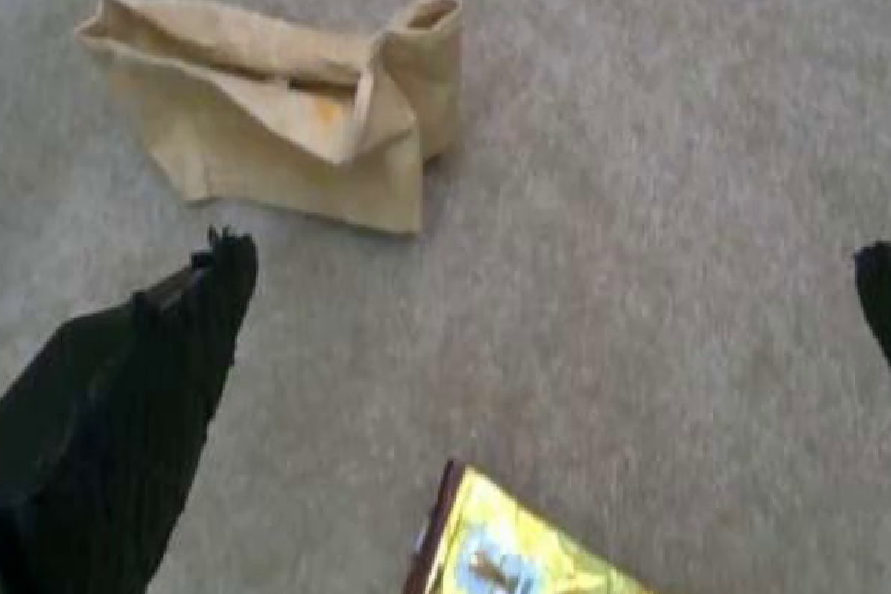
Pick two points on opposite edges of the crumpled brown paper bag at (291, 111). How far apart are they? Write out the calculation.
Real size ~ 16.8 cm
Opposite edges: (125, 110), (459, 114)
Size in pixels = sqrt((459 - 125)**2 + (114 - 110)**2) = 334 px
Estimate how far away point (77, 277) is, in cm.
34.9
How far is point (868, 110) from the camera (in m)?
0.40
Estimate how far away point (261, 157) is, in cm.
34.7
